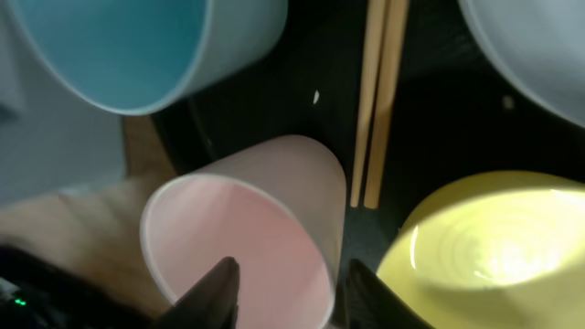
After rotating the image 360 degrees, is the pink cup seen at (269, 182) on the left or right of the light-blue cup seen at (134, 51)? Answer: right
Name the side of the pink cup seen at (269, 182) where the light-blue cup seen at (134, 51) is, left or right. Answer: left
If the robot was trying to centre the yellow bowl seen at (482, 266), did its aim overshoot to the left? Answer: yes
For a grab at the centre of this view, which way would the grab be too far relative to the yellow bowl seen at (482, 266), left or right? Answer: left
